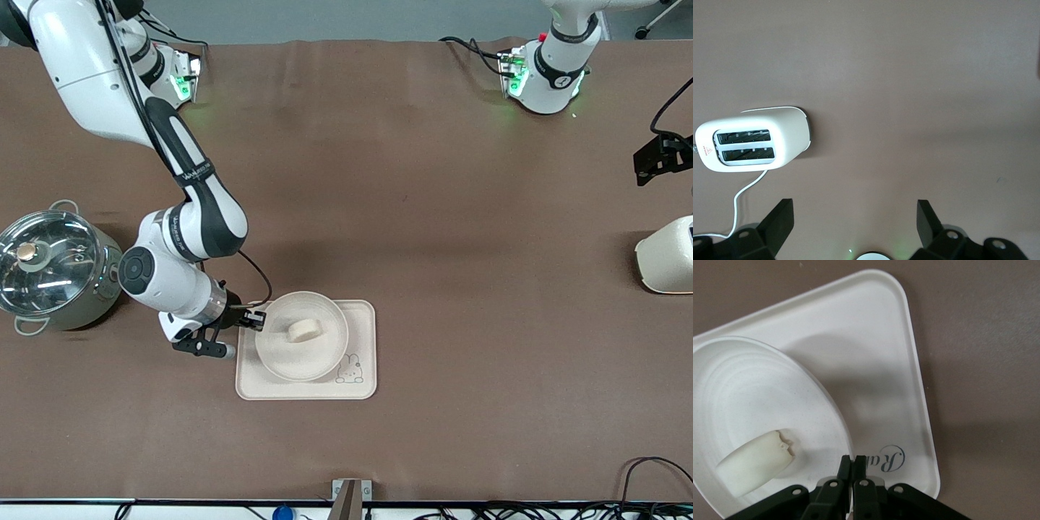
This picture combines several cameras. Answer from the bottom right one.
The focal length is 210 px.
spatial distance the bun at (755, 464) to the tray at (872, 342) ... 143 millimeters
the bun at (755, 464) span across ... 36 millimeters
